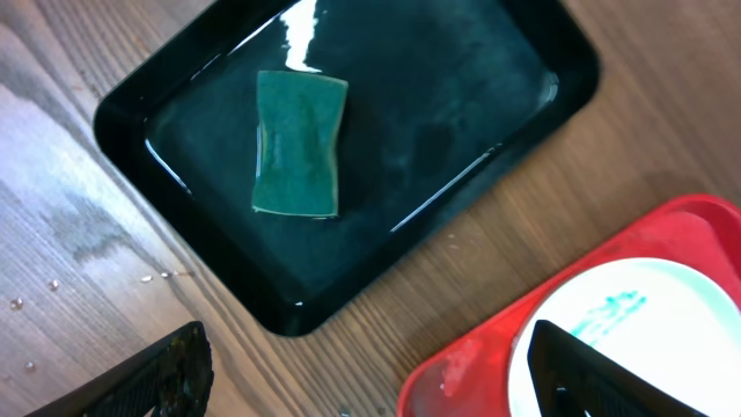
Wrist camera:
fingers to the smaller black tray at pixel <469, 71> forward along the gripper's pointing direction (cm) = 21
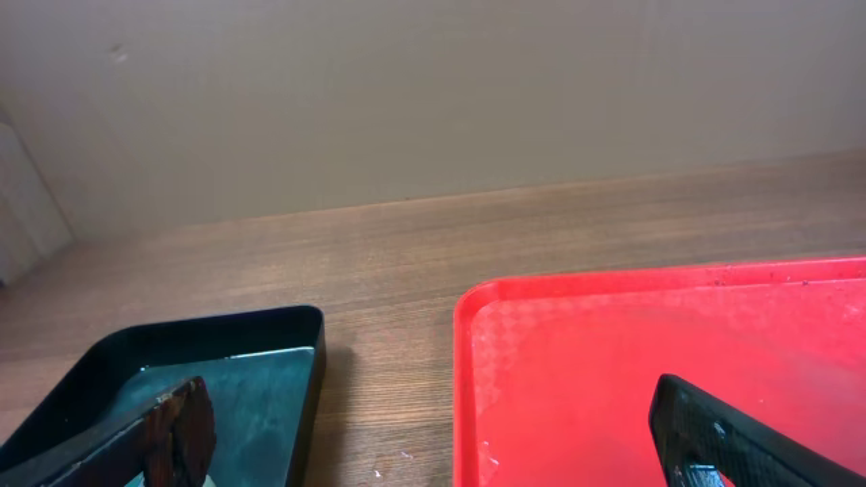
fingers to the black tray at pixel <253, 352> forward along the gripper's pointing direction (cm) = 22
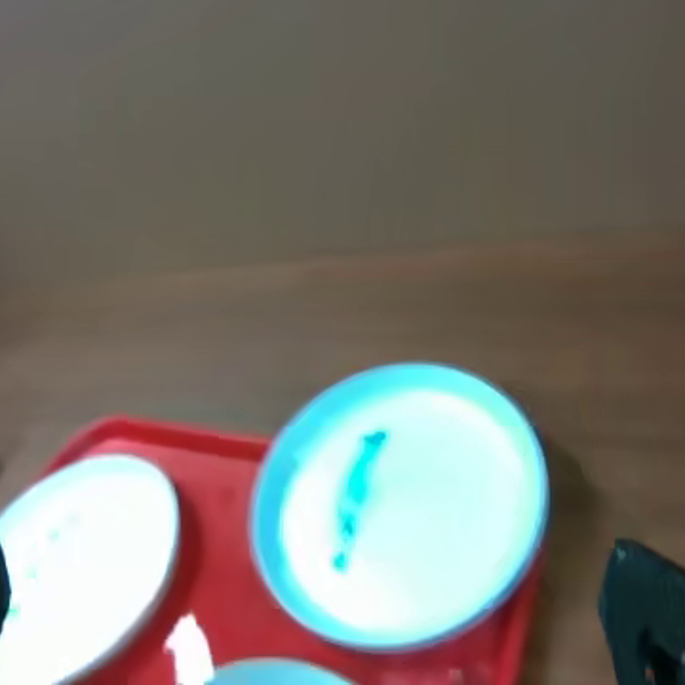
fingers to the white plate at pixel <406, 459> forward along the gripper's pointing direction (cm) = 27
